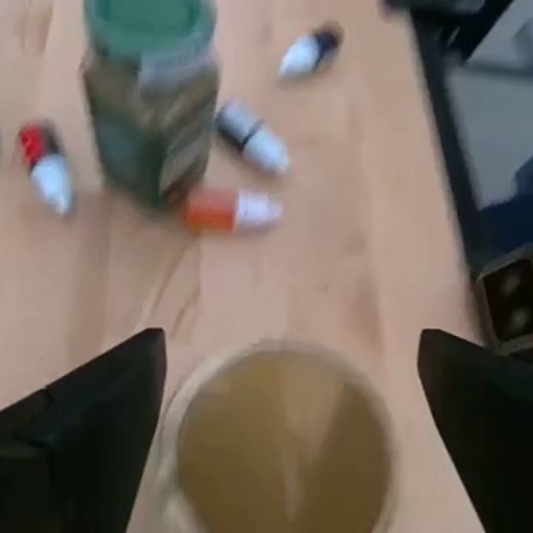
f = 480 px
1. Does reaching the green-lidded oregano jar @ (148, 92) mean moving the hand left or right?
left
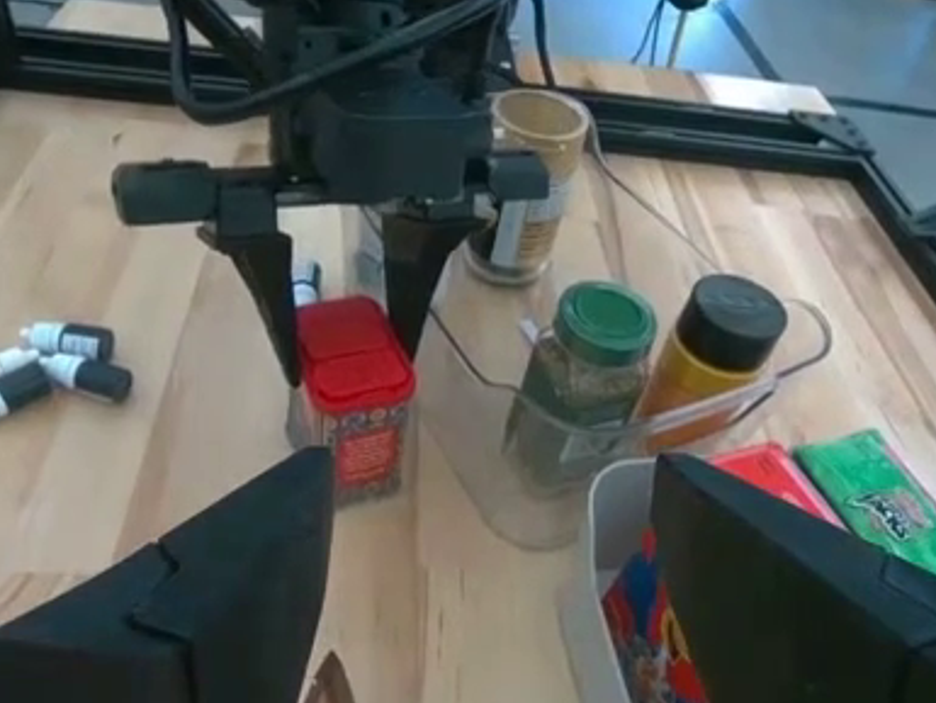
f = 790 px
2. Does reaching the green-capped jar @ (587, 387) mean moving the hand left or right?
right
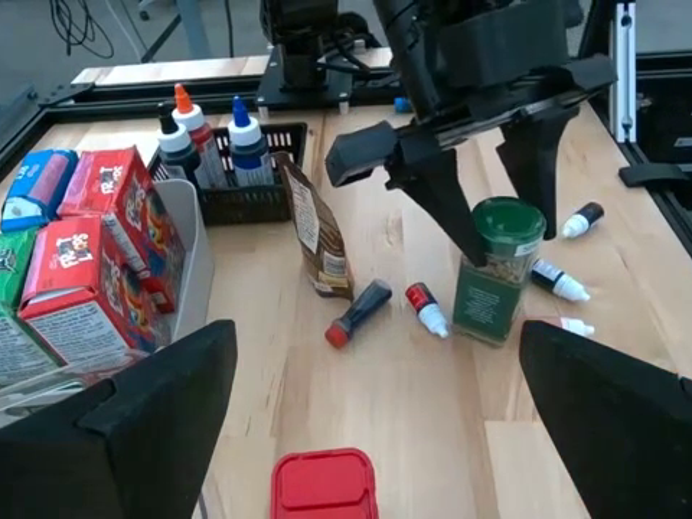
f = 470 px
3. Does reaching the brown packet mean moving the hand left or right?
left
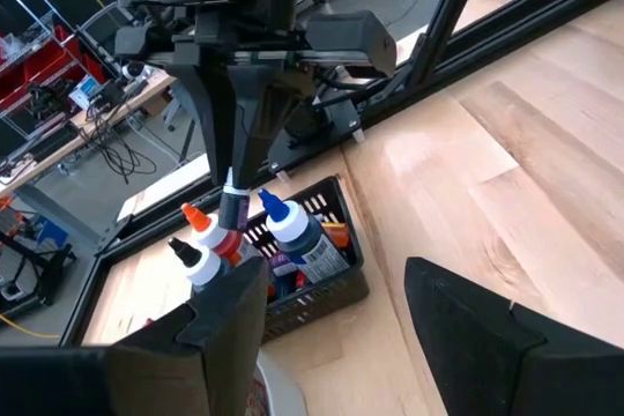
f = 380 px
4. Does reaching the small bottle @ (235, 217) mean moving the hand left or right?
left
